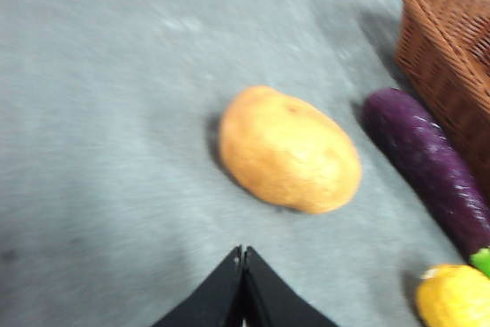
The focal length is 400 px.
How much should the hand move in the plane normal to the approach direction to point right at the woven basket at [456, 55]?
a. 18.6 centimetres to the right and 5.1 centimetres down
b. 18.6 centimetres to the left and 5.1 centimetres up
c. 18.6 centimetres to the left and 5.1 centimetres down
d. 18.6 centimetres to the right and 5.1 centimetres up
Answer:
d
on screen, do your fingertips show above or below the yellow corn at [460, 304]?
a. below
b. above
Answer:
b
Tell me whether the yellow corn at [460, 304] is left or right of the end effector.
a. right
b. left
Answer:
a
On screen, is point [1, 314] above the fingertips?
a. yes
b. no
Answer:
b
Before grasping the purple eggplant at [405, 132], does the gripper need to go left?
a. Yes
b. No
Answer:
b
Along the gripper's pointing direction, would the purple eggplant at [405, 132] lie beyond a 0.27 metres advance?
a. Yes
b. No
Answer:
b
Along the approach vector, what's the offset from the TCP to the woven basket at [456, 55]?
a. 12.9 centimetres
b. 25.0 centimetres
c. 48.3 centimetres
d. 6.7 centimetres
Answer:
b
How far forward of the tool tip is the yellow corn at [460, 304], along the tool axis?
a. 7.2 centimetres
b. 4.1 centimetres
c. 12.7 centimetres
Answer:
a
